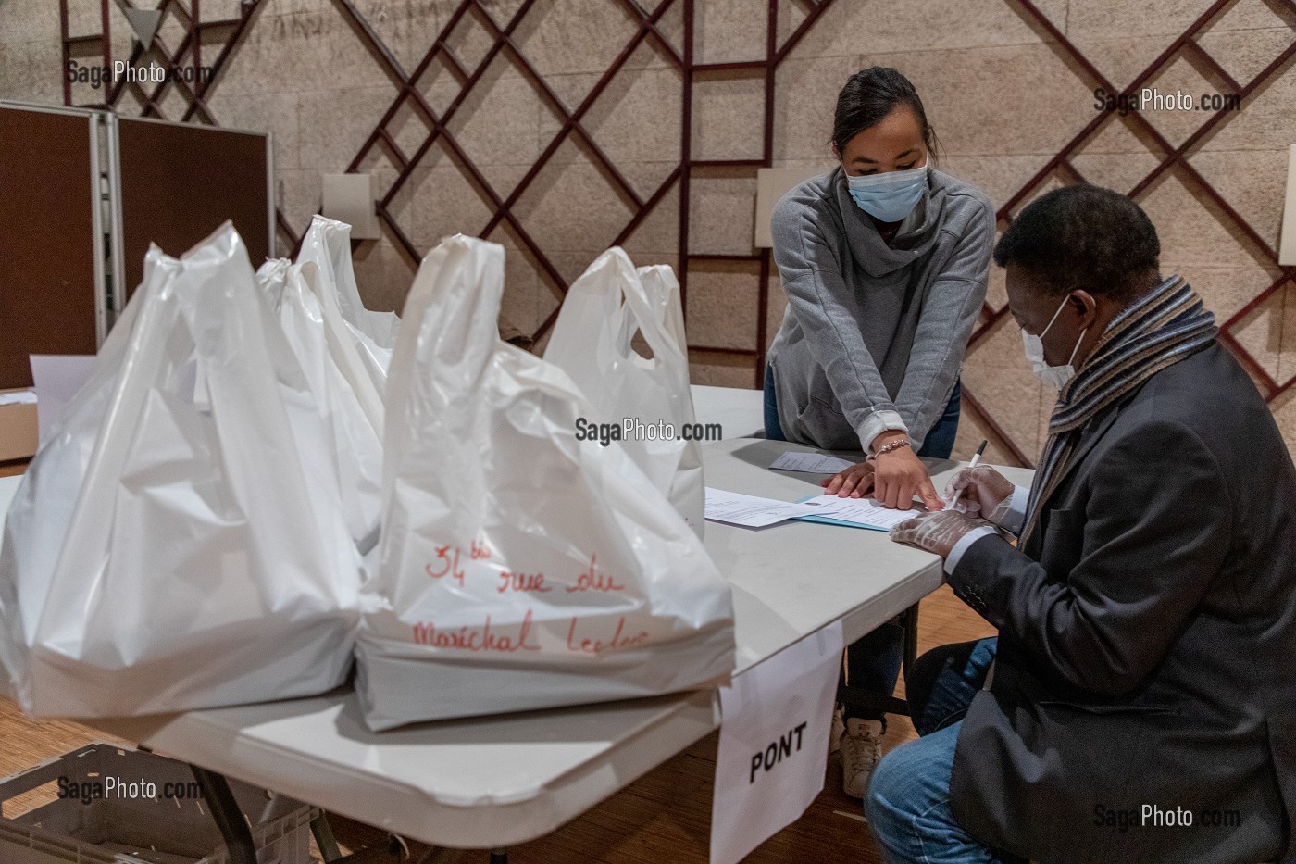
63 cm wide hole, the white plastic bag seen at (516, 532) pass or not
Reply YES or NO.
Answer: YES
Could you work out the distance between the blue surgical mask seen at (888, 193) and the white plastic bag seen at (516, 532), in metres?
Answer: 1.353 m
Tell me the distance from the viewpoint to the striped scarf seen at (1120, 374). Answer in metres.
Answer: 1.917 m
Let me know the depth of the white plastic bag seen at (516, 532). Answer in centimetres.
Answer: 151.8 cm
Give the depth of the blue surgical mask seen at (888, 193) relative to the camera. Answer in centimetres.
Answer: 266.8 cm
